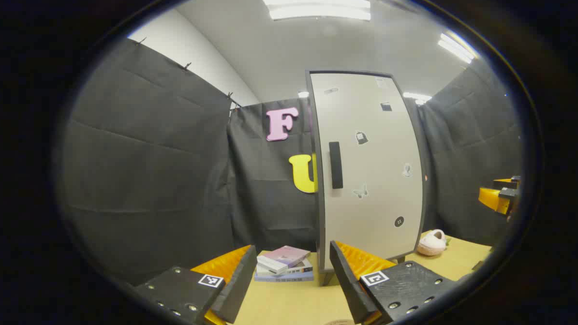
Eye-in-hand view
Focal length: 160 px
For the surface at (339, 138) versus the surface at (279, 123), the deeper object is the surface at (279, 123).
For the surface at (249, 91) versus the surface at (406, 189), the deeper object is the surface at (249, 91).
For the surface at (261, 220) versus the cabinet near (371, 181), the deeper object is the surface at (261, 220).
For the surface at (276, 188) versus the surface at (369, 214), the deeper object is the surface at (276, 188).
